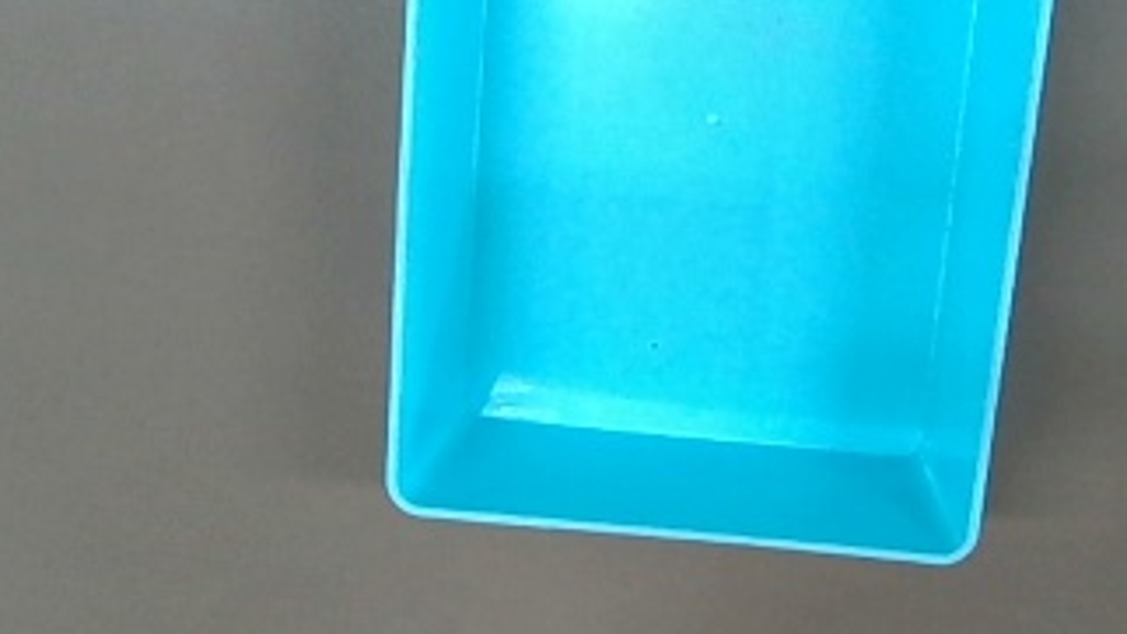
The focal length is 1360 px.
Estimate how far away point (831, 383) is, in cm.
64.4
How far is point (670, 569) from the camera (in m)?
0.666
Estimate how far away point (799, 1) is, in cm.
60.7
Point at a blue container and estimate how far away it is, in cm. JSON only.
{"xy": [722, 124], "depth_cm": 61.9}
